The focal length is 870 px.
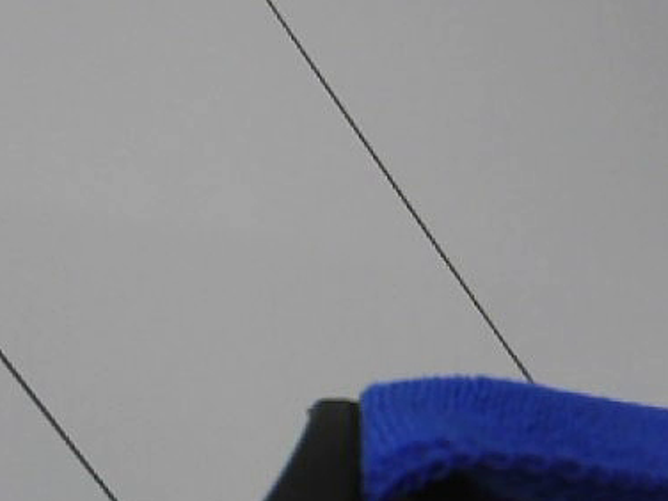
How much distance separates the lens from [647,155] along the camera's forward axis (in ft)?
3.151

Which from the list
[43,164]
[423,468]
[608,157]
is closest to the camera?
[423,468]

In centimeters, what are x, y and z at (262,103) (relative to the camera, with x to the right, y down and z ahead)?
(-7.2, -14.8, 88.1)

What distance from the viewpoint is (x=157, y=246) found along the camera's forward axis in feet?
2.825

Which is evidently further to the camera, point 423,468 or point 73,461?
point 73,461

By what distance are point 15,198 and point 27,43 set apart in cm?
14.6

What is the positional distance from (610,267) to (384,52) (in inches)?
13.38

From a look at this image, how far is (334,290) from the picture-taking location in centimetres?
89.6

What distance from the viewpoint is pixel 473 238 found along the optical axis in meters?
0.925

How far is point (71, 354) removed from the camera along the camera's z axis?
2.777 feet

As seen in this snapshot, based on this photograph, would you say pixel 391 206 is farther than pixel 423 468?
Yes

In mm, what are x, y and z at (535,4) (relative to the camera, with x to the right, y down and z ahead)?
(216, -264, 932)

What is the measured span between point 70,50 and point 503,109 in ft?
1.451

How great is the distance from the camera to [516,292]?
93.5cm

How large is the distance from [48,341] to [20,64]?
0.263 meters

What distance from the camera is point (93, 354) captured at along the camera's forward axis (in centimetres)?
85.0

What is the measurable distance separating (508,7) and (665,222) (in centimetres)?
29.4

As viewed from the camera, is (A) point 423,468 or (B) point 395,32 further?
(B) point 395,32

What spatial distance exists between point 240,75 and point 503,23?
28.6 centimetres

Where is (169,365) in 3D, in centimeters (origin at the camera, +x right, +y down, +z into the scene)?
(-16.0, 11.2, 86.4)

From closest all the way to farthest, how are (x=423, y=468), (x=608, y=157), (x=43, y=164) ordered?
(x=423, y=468)
(x=43, y=164)
(x=608, y=157)

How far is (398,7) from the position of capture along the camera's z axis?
90.5cm

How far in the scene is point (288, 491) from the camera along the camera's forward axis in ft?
0.301
